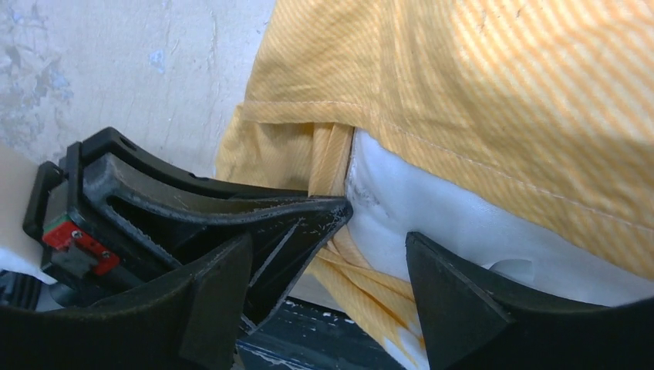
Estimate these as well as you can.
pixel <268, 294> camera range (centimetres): 16
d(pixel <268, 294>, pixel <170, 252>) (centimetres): 5
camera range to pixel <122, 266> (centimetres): 11
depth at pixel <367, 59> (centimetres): 14
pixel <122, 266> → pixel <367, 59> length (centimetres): 12
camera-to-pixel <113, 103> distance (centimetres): 29
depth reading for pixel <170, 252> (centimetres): 12
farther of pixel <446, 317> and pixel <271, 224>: pixel <271, 224>
